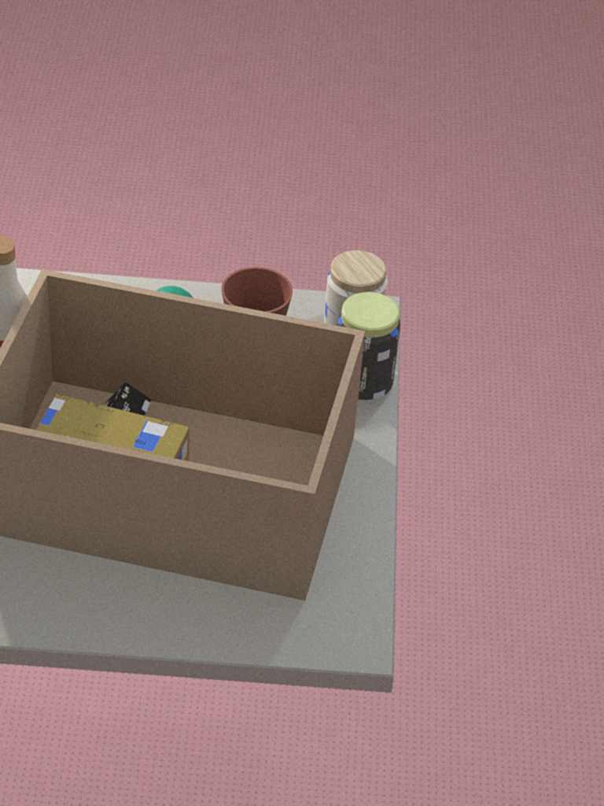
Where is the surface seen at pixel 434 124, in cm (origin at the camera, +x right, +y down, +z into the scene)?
(28.7, -60.3, 401.0)

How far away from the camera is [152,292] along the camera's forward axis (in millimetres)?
2107

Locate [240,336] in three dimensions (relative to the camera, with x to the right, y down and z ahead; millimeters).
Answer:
(-71, -76, 2115)

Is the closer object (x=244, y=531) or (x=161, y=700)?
(x=244, y=531)

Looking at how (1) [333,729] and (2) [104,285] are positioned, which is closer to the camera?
(2) [104,285]

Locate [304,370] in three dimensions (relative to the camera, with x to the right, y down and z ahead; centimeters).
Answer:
(0.3, -3.8, 212.8)

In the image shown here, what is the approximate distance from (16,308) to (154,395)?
0.21 m

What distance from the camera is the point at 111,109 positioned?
13.070 feet

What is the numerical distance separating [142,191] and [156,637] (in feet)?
6.40

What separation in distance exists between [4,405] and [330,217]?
179.0cm

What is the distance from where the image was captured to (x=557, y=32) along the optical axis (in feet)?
14.11

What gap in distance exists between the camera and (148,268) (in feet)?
11.85

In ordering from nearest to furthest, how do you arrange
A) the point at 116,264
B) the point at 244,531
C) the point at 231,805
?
the point at 244,531, the point at 231,805, the point at 116,264

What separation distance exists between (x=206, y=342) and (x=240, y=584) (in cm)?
29.4

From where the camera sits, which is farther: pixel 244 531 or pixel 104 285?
pixel 104 285

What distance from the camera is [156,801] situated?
8.973 feet

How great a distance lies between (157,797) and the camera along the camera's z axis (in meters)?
2.74

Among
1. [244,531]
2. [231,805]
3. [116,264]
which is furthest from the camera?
[116,264]

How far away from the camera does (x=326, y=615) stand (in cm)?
200.0

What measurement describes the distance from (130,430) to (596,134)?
222.8 centimetres

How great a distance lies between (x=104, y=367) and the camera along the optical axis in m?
2.20

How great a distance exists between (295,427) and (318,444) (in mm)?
36

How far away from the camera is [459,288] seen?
3.62 m
